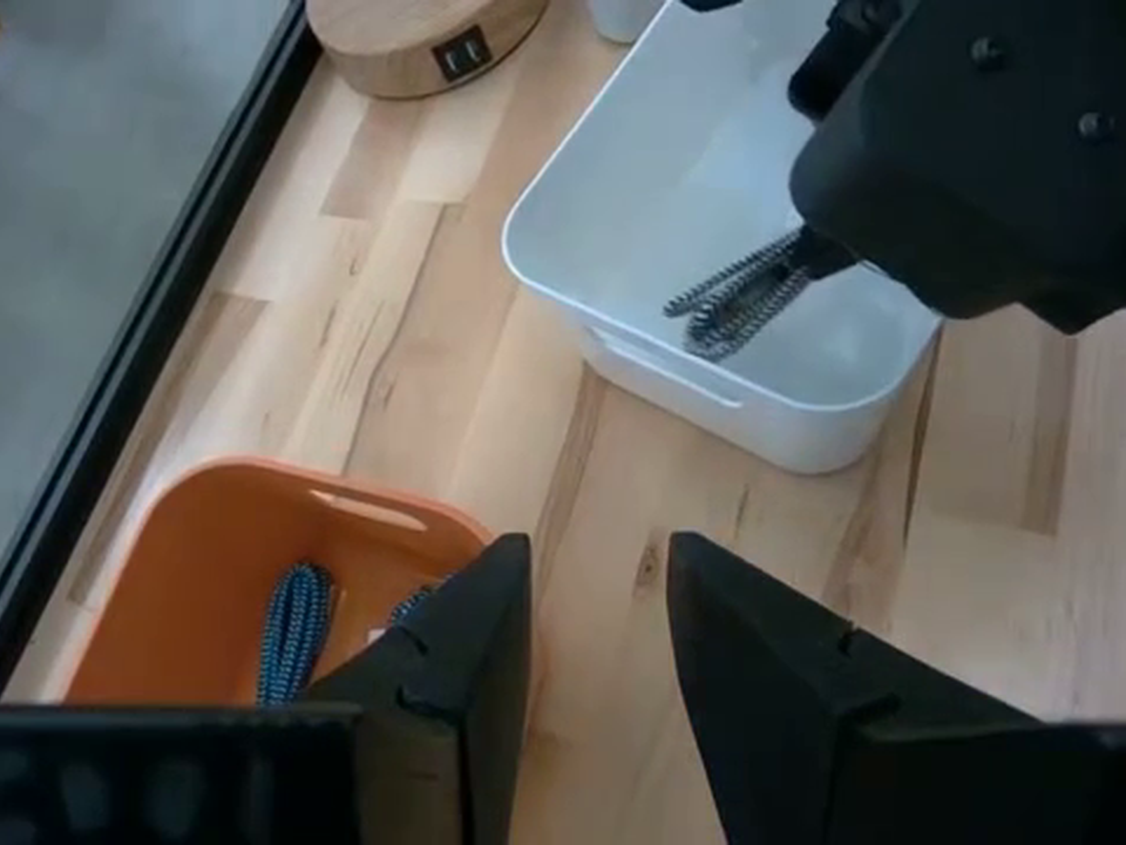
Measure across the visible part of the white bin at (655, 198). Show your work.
True span ≈ 15.1 cm
Opposite edges: (597, 100), (926, 346)
Span in pixels = √((926 - 597)² + (346 - 100)²) = 411 px
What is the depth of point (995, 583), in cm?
24.8
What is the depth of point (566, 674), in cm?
27.9
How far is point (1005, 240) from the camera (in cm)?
12.1
